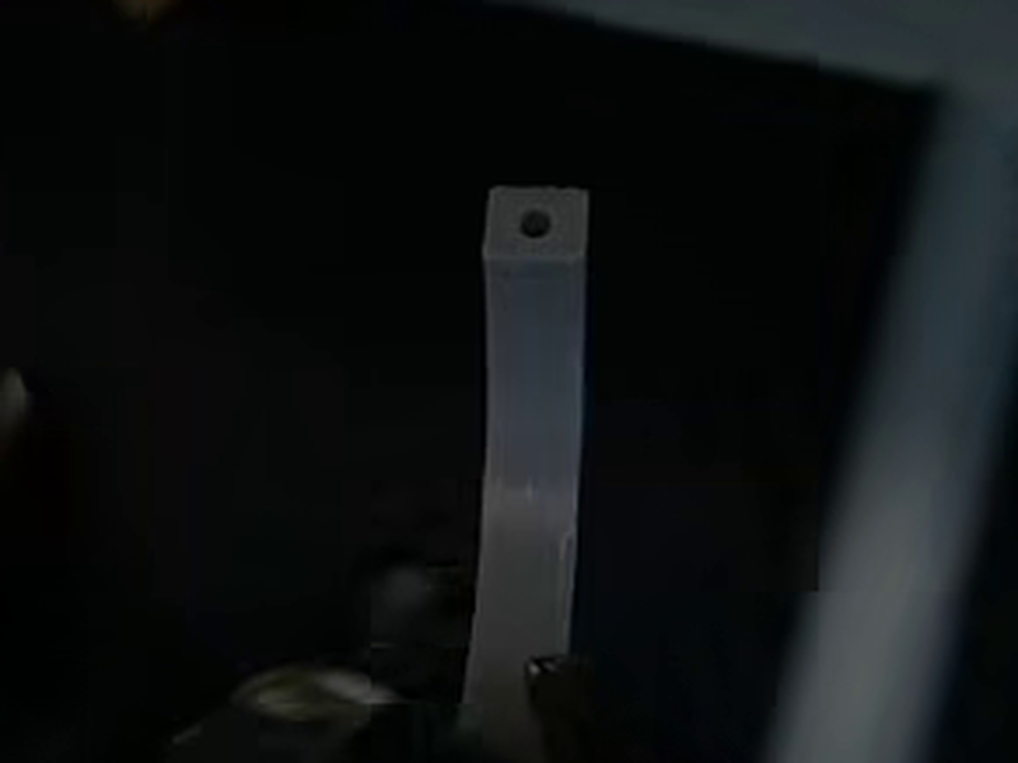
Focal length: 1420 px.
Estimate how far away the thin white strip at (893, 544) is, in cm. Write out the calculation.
Real size ≈ 5.5 cm
Edges: (835, 530), (971, 563)
Size in the image = sqrt((971 - 835)^2 + (563 - 530)^2) = 140 px
Distance from the camera = focal length * real size / size in the image = 1420 * 5.5 / 140 = 55.8 cm
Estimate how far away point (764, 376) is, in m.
0.58
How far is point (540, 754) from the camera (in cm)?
10.3
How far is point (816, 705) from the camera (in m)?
0.58
